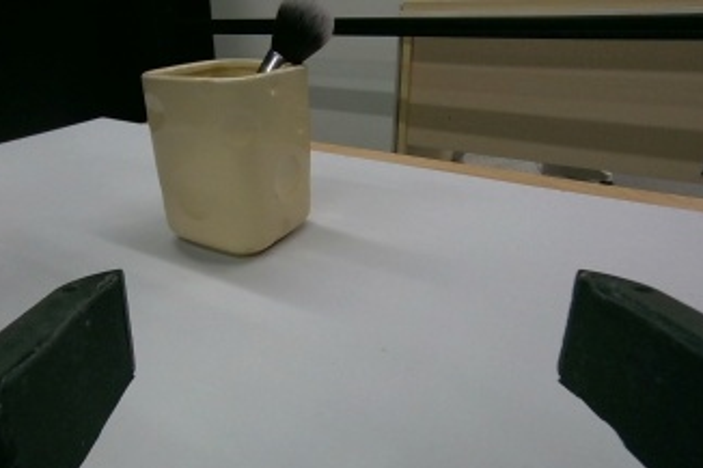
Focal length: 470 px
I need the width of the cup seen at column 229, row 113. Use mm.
~97 millimetres
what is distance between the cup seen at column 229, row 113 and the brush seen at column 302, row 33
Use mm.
~72 millimetres
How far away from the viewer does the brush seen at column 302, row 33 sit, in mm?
~276 millimetres
